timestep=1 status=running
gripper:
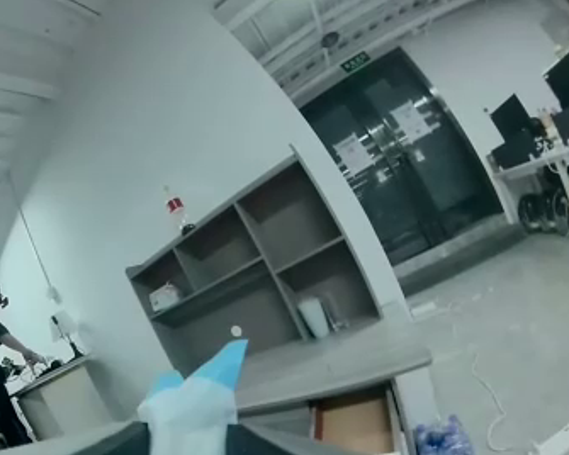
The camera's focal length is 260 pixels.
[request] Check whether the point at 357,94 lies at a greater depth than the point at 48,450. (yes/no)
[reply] Yes
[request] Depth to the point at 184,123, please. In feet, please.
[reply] 3.5 feet
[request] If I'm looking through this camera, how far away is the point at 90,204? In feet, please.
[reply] 4.0 feet
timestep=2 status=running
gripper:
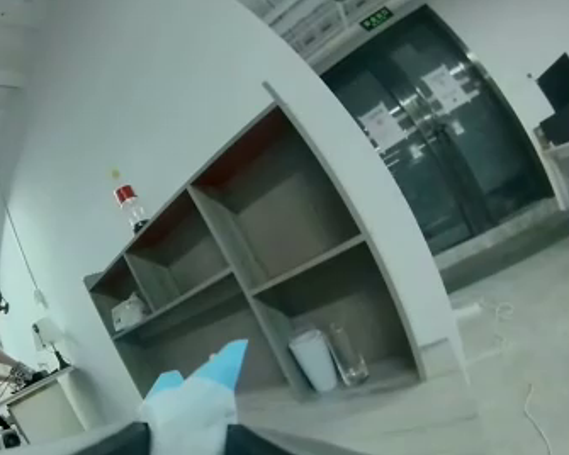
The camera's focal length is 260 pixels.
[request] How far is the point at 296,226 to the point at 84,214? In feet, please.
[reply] 3.0 feet
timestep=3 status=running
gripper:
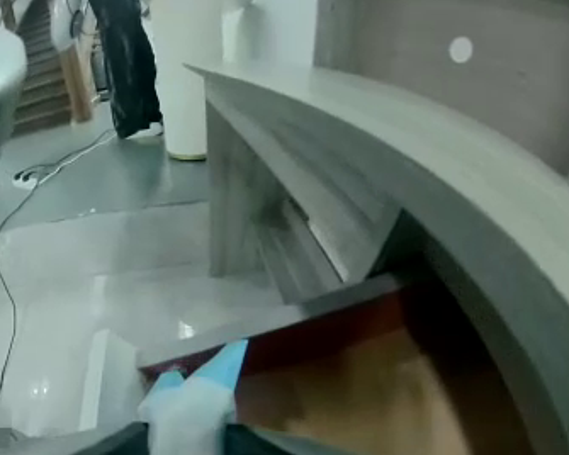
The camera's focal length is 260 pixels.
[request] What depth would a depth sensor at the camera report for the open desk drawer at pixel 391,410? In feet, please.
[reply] 0.4 feet
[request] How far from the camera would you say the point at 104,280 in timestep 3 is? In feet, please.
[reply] 2.8 feet
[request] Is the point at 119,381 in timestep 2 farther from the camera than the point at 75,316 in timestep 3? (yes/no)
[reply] Yes
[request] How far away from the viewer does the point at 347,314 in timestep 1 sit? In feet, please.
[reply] 3.0 feet
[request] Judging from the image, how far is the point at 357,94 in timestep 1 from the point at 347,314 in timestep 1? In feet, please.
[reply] 11.5 feet
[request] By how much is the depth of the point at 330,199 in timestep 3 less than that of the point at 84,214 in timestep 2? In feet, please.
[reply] 2.3 feet
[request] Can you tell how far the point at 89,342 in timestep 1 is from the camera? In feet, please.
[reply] 4.0 feet
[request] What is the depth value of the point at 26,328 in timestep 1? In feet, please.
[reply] 4.7 feet
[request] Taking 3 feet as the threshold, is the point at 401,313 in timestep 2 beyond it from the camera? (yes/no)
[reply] No
